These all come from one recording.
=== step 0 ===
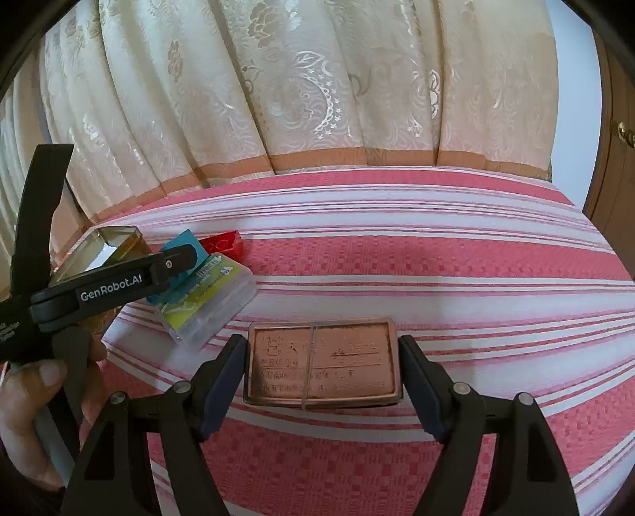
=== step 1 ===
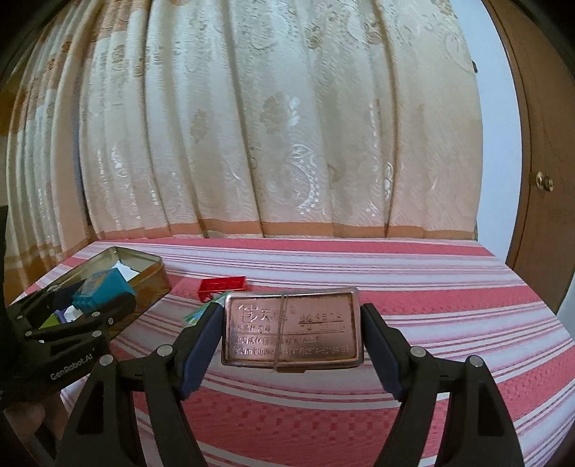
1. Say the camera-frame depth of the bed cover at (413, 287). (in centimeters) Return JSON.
{"answer_cm": 27.6}
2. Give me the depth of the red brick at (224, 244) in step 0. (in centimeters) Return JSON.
{"answer_cm": 21.8}
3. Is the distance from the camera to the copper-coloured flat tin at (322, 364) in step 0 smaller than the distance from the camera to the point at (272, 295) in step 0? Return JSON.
{"answer": true}
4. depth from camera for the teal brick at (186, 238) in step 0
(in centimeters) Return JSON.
{"answer_cm": 17.9}
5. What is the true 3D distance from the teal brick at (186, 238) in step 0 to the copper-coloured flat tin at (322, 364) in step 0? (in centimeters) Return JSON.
{"answer_cm": 15.1}
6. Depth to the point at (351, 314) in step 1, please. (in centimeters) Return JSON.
{"answer_cm": 10.4}
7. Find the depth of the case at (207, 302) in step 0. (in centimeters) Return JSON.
{"answer_cm": 15.7}
